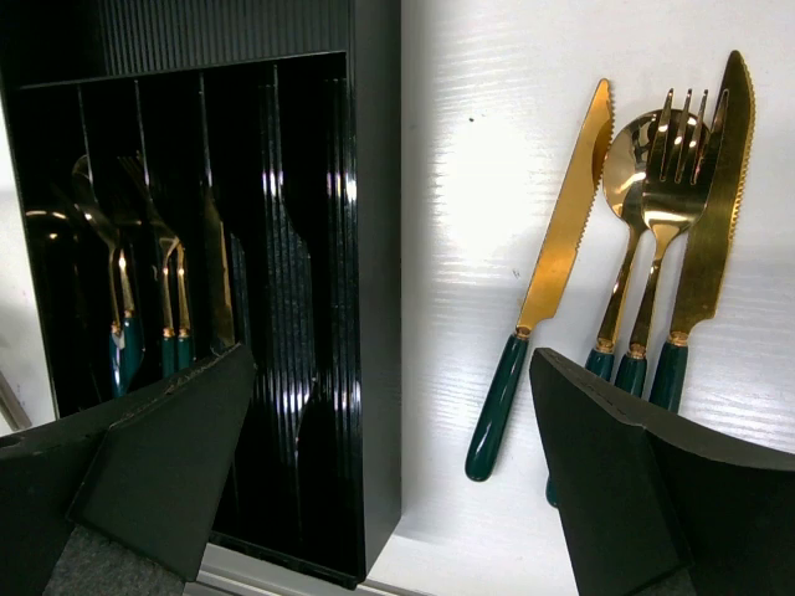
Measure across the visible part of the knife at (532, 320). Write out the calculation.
Physical span ≈ 18.9 cm
Edge pixels: (476, 481), (610, 102)
Span in pixels = √((610 − 476)² + (481 − 102)²) = 402 px
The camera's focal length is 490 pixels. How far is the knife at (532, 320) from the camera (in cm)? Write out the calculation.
Depth = focal length × physical span ÷ span in pixels = 490 × 18.9 ÷ 402 = 23.0 cm
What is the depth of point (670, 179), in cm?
19.3
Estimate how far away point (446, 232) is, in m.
0.240
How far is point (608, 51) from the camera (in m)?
0.199
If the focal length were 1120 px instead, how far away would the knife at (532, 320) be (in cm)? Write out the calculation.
Depth = focal length × physical span ÷ span in pixels = 1120 × 18.9 ÷ 402 = 52.7 cm
